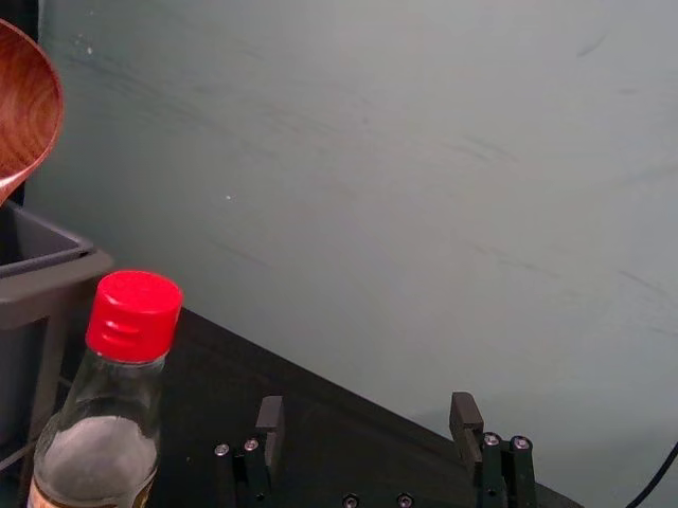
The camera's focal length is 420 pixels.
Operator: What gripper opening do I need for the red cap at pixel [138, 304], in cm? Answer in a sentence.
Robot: A gripper closing on the red cap at pixel [138, 304] needs an opening of about 2.8 centimeters.
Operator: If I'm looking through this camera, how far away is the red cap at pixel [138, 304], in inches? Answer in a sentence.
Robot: The red cap at pixel [138, 304] is at a depth of 5.7 inches.
